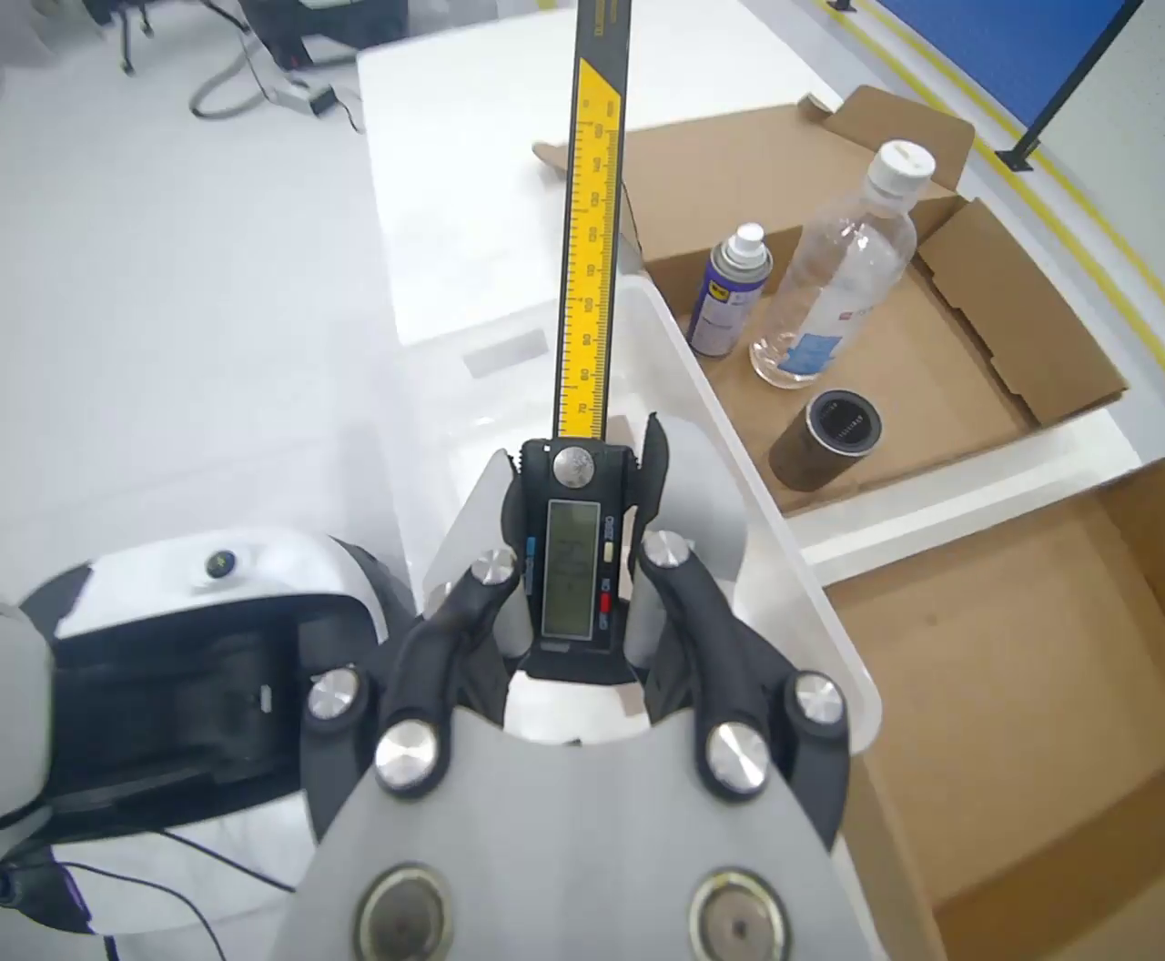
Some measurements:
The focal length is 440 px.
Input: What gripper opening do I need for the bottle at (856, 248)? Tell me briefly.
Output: Somewhere near 6.5 centimetres.
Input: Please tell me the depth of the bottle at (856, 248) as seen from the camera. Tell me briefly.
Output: That's 24.7 centimetres.
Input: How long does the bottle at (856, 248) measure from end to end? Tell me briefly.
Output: Somewhere around 17.8 centimetres.
